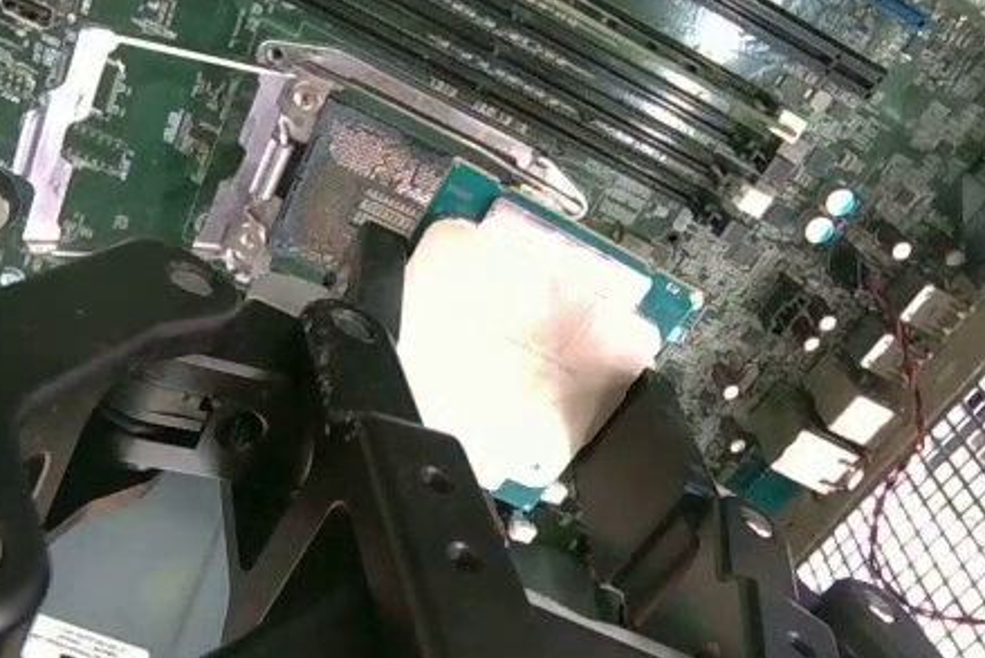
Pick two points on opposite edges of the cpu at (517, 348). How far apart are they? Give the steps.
Physical span ≈ 4.1 cm
Opposite edges: (404, 285), (617, 405)
Span in pixels = √((617 − 404)² + (405 − 285)²) = 244 px
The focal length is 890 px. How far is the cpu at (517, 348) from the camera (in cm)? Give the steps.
Depth = focal length × physical span ÷ span in pixels = 890 × 4.1 ÷ 244 = 15.0 cm
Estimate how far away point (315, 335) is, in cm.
10.8
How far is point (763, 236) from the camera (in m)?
0.266
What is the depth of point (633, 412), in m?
0.147
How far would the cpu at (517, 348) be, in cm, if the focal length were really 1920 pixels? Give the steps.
Depth = focal length × physical span ÷ span in pixels = 1920 × 4.1 ÷ 244 = 32.3 cm
